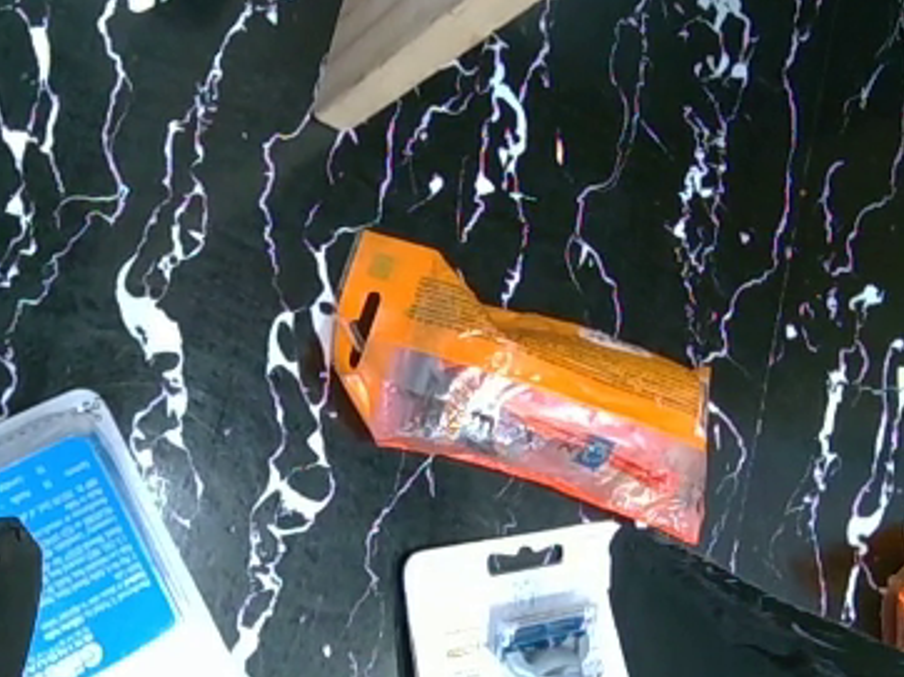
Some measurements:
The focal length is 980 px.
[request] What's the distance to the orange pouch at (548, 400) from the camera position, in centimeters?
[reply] ~35.1 centimeters.
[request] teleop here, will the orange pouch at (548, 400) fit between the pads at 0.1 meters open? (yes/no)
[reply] Yes.
